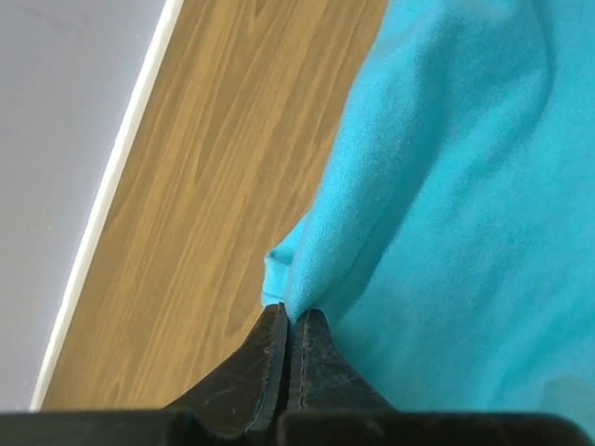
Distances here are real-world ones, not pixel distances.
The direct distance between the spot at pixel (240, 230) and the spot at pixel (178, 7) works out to 6.2 inches.
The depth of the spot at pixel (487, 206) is 6.4 inches.
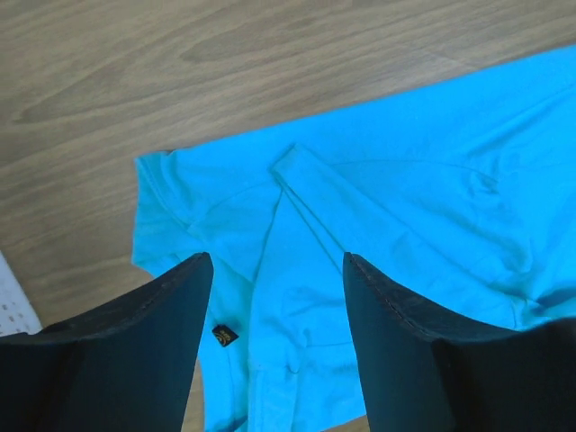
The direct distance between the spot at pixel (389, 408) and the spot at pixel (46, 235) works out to 10.3 inches.
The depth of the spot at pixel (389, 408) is 3.5 inches.
